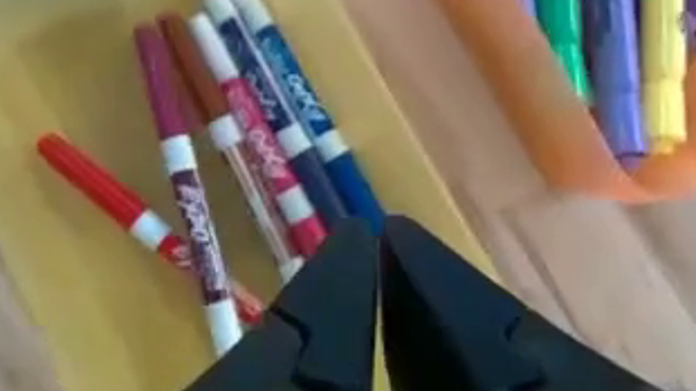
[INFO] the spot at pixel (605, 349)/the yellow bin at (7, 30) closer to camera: the yellow bin at (7, 30)
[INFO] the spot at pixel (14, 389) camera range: 26.4 cm
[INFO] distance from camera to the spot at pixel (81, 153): 26.6 cm
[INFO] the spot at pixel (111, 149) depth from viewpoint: 27.6 cm
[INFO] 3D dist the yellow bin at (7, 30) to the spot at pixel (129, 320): 11.7 cm
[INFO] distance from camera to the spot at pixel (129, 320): 27.2 cm
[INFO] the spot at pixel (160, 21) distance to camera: 27.5 cm
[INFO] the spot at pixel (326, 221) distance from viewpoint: 28.1 cm
